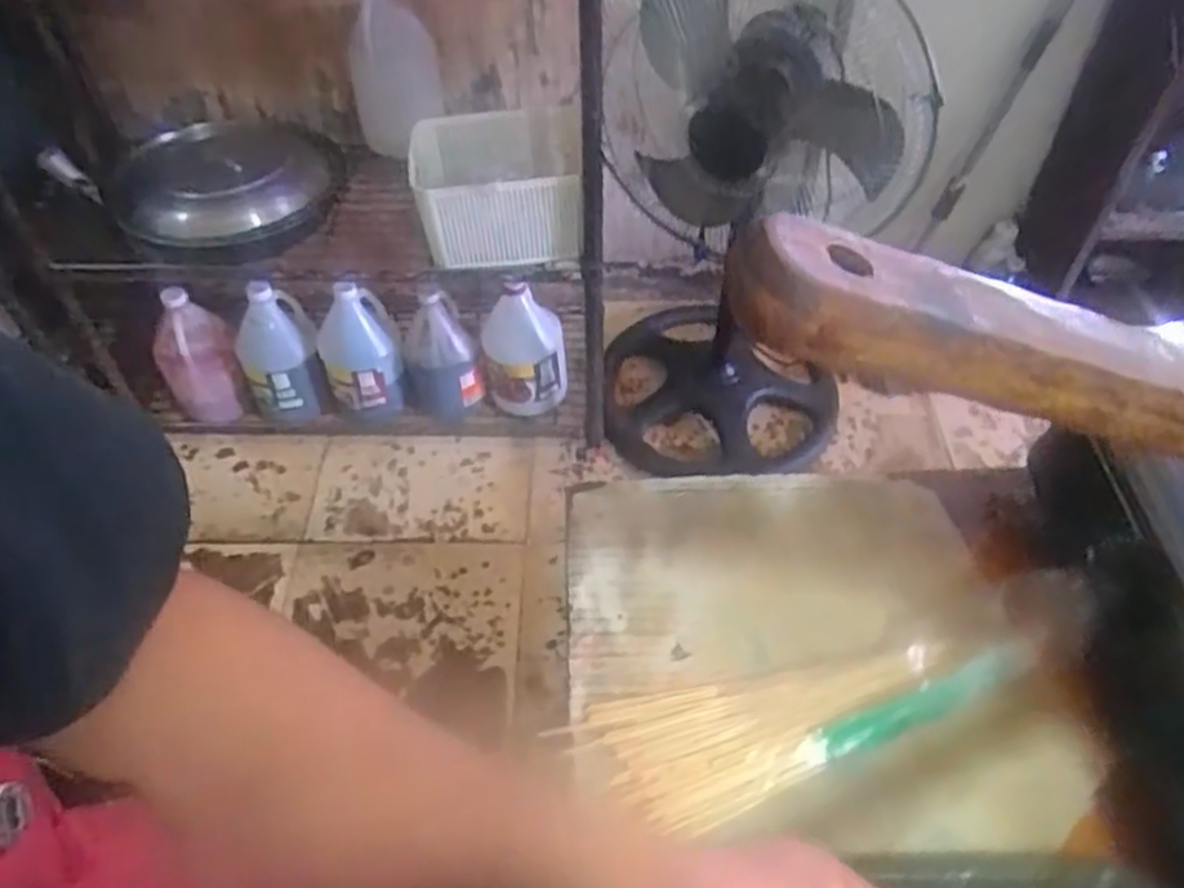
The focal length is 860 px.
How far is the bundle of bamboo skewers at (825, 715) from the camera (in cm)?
49.9
